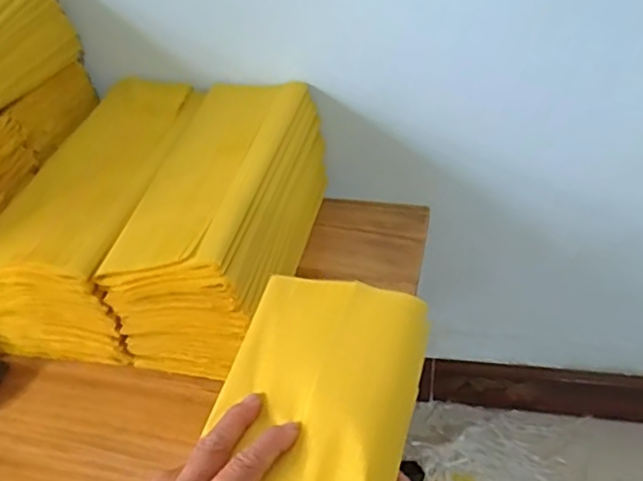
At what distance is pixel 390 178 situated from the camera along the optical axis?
73.7 centimetres

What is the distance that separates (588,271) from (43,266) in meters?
0.698

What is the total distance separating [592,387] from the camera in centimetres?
95.0

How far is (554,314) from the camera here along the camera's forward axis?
88.6cm

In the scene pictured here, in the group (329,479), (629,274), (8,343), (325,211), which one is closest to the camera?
(329,479)

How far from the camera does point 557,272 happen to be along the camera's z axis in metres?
0.856

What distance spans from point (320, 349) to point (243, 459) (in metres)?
0.095

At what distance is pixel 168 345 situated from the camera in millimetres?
544

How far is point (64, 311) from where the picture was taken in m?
0.519

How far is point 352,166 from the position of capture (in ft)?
2.431

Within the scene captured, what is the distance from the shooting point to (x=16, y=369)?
576mm

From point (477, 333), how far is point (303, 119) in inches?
18.17

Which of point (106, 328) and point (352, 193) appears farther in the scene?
point (352, 193)

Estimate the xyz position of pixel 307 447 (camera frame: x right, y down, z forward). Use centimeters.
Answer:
(-0.8, 12.4, 35.9)

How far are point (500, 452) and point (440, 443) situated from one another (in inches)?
3.64

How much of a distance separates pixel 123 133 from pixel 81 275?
8.68 inches

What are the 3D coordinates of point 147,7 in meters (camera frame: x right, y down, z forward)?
(-0.389, -0.523, 1.346)

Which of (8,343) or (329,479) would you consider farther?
(8,343)

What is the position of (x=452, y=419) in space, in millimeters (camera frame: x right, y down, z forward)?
(221, 303, 1015)

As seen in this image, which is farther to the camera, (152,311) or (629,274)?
(629,274)

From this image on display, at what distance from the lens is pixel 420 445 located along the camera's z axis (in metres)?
0.957

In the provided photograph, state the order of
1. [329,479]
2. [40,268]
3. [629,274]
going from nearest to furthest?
1. [329,479]
2. [40,268]
3. [629,274]

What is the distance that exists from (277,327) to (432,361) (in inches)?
23.06
